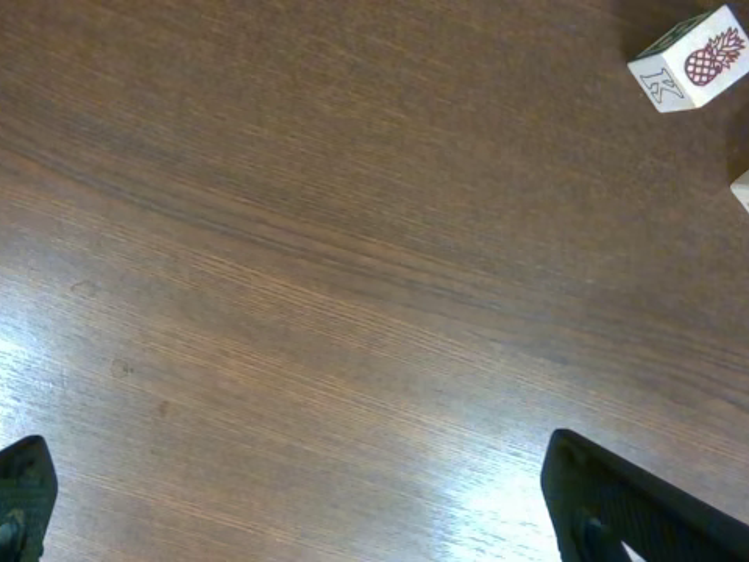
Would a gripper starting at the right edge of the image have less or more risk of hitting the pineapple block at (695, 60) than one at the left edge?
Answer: more
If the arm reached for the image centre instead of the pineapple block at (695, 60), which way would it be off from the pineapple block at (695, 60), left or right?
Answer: left
